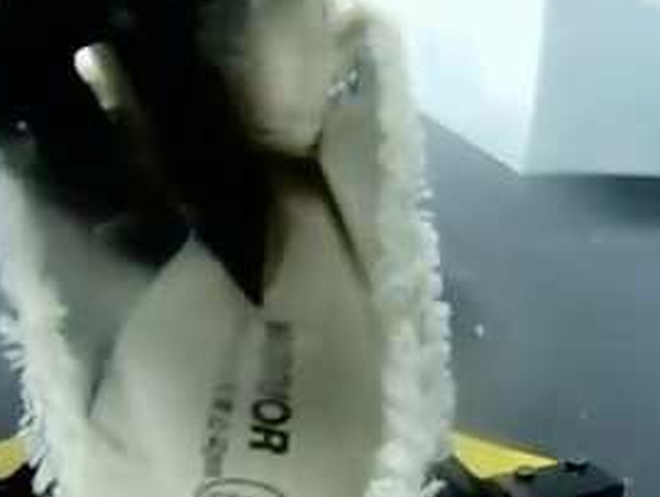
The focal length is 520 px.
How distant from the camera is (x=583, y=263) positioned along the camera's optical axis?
0.232 m

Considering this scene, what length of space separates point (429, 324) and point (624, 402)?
107 mm

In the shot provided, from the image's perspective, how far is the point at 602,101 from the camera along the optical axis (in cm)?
32.6

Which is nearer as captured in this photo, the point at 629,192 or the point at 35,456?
the point at 35,456

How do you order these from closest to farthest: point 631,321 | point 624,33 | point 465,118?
1. point 631,321
2. point 624,33
3. point 465,118

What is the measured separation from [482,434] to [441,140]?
0.956ft

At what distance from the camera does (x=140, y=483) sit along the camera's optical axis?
3.15 inches

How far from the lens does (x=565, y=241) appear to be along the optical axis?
0.822 ft

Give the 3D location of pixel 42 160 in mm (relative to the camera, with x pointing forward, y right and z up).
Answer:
(104, -64, 21)

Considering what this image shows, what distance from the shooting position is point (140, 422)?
0.090m

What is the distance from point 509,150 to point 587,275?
0.151 m

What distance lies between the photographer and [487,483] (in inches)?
3.21

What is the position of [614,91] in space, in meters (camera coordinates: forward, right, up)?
(0.326, 0.211, 0.111)

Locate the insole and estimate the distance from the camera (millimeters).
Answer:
[223,412], 97 millimeters

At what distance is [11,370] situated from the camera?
140mm

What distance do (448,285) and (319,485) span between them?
0.437 ft

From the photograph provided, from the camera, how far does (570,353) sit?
6.72 inches

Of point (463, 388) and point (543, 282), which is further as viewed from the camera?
point (543, 282)
